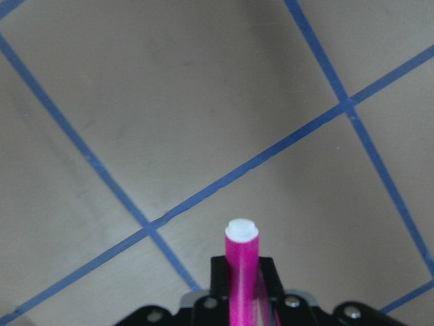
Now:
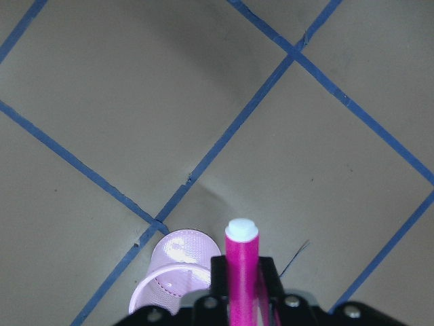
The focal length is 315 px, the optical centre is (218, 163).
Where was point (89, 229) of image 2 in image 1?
out of view
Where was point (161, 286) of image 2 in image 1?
out of view
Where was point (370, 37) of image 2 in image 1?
hidden
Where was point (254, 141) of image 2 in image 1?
[88, 296]
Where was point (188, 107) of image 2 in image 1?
[25, 250]
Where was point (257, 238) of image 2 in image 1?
moved
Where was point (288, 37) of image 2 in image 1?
[146, 214]
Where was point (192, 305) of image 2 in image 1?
on the gripper
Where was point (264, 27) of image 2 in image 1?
[123, 198]
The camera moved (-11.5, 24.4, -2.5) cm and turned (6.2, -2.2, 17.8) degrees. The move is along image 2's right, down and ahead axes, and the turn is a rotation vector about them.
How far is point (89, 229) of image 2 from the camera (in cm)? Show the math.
Same point in image 1: out of view, so can't triangulate
Depth by eye ≈ 35.7 cm
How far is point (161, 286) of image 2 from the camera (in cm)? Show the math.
Same point in image 1: out of view, so can't triangulate
Depth by eye ≈ 36.4 cm
